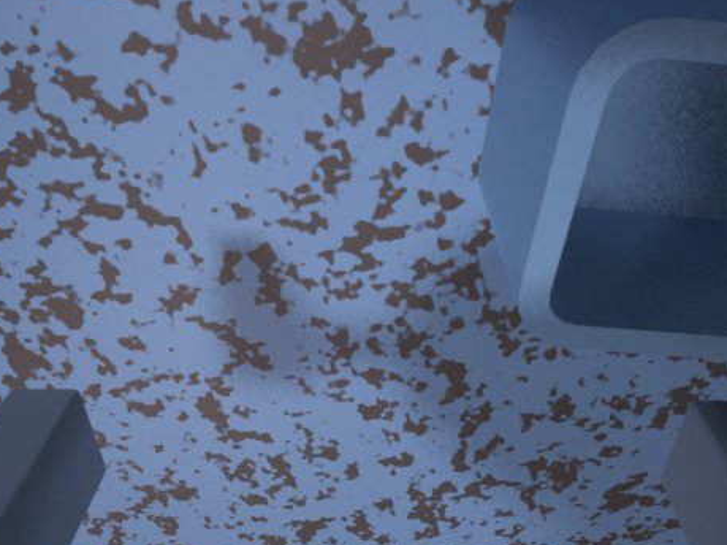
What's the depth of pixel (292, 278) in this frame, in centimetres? 16.1
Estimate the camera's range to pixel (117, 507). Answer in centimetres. 21.3
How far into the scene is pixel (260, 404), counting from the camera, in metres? 0.186
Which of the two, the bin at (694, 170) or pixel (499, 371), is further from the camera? pixel (499, 371)
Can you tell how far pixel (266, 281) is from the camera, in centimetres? 16.2
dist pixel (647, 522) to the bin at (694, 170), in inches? 5.3
